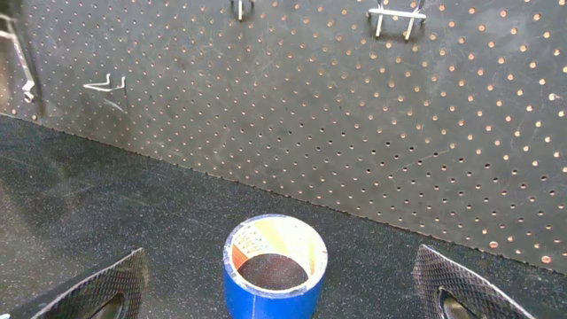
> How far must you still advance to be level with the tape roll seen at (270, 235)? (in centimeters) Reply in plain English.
Measured along the approach axis, the fingertips are short of the tape roll seen at (270, 235) by 15 cm.
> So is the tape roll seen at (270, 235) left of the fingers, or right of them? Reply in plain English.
Relative to the end effector, the tape roll seen at (270, 235) falls on the left.
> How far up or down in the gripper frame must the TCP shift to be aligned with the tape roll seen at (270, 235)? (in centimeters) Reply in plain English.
The up/down offset of the tape roll seen at (270, 235) from the tool axis, in the end effector's frame, is 13 cm down.
